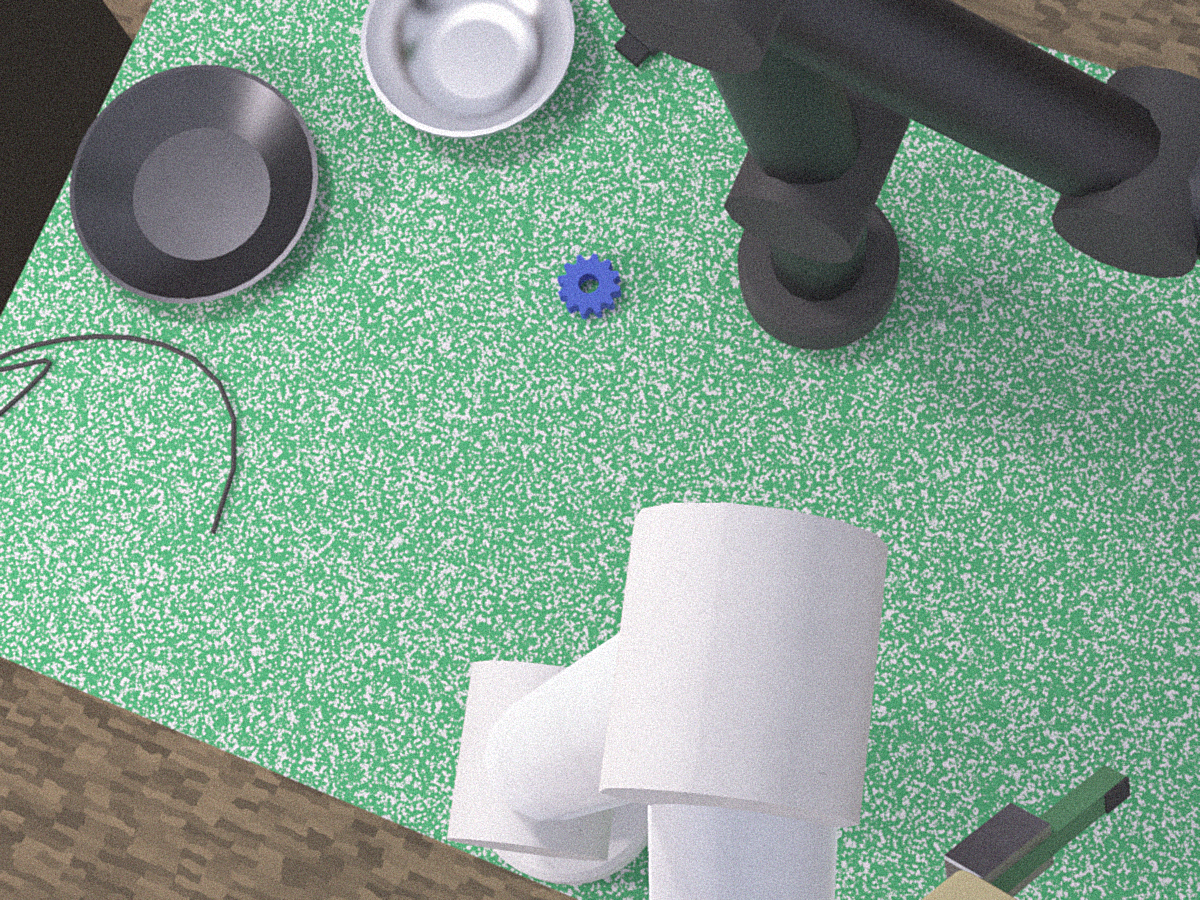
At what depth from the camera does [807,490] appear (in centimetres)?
126.0

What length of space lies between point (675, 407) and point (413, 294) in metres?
0.171

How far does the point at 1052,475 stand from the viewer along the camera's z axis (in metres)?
1.248

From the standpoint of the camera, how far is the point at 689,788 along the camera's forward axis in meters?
0.641

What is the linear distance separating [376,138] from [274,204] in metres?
0.073

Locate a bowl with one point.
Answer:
[466,61]

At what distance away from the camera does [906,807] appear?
3.976ft

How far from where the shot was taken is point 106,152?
4.390 feet

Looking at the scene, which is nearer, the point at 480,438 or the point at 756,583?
the point at 756,583

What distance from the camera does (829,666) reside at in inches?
25.78

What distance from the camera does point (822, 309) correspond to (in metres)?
1.249

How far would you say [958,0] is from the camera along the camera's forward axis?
2.335 m

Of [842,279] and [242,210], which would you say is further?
[242,210]

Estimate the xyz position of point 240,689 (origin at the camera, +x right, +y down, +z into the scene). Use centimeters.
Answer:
(-20.5, 13.6, 126.5)

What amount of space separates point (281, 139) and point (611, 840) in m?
0.464

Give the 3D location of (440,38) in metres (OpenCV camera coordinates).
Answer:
(-0.097, -0.249, 1.346)

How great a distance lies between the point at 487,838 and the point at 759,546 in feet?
1.435

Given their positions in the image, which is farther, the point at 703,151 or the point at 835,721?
the point at 703,151
